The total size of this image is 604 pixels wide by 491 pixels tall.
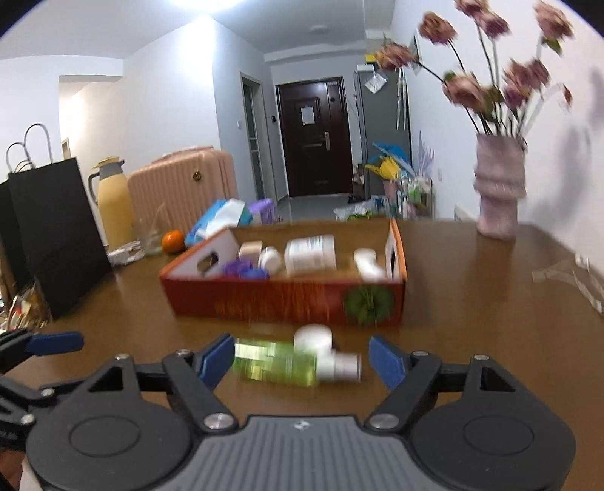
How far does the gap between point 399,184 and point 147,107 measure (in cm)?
291.1

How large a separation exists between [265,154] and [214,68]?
5.827 feet

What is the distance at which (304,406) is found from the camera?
235 millimetres

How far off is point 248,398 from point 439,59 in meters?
1.947

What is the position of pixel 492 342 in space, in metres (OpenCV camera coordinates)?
(0.219, 0.080, 0.264)

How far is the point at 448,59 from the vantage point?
3.494 feet

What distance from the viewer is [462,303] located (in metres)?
0.342

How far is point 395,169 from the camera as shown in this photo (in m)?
2.512

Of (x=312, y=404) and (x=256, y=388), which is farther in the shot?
(x=256, y=388)

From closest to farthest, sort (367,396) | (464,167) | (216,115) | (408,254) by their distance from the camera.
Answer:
1. (367,396)
2. (408,254)
3. (464,167)
4. (216,115)

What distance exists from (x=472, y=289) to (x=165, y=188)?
0.731 meters

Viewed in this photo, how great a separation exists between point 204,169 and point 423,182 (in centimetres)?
173.2

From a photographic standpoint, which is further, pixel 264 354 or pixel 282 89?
pixel 282 89

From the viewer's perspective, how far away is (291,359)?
10.22 inches

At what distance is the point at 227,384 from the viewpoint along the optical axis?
10.57 inches

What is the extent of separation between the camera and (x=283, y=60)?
12.464 ft

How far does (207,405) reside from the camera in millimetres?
61

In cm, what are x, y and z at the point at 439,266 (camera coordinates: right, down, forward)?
(23.4, -1.1, 44.5)

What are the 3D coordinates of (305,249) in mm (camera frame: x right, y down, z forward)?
(3, -40, 463)

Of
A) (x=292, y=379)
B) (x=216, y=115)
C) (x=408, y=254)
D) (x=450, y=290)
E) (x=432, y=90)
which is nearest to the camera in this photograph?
(x=292, y=379)

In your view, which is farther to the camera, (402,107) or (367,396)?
(402,107)

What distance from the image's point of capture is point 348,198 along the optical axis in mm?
4535

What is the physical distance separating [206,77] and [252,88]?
1454mm
